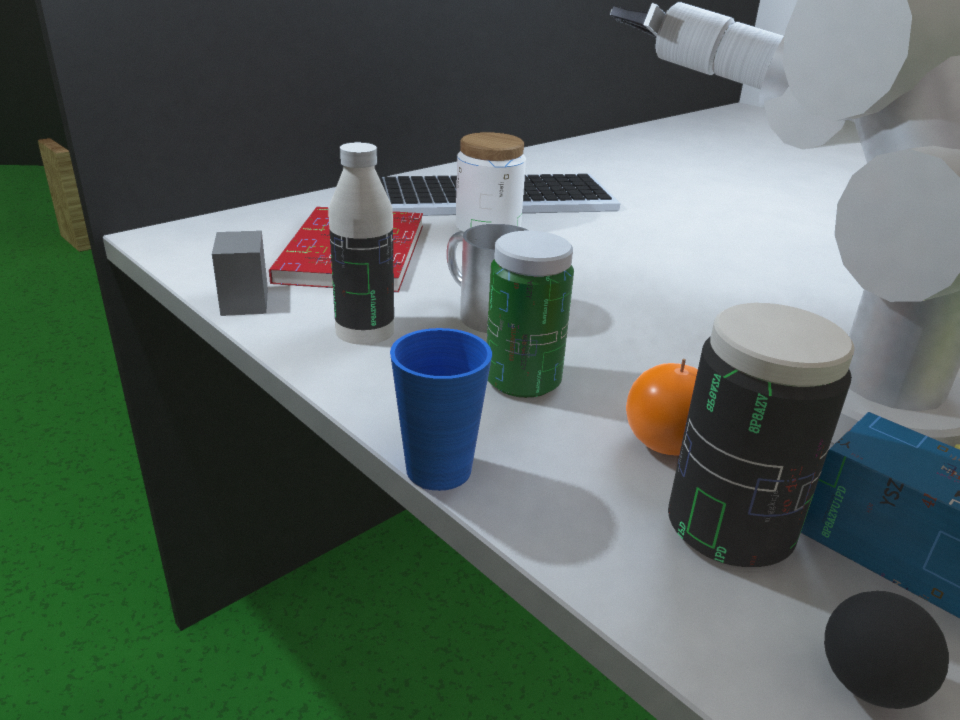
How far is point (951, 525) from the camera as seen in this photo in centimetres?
43.7

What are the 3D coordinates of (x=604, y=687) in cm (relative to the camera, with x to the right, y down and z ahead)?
(19.0, 50.0, 117.5)

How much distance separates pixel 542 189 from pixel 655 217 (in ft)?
0.524

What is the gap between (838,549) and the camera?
19.45 inches

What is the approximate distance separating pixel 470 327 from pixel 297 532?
73.3 centimetres

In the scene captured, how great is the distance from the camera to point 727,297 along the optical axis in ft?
2.718

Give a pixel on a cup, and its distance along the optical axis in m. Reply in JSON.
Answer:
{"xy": [440, 403], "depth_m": 0.487}

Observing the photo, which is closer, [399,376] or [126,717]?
[399,376]

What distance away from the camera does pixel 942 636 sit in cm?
38.0

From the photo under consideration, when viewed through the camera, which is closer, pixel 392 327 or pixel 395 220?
pixel 392 327

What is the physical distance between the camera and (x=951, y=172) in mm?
485

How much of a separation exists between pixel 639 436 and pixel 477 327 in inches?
8.86

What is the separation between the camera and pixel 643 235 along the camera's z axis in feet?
3.216

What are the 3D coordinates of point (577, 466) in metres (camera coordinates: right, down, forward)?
(0.071, 0.078, 0.563)

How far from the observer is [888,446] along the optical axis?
481mm

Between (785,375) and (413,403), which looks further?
(413,403)

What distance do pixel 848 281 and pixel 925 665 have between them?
60.1cm

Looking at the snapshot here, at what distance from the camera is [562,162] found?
4.116ft
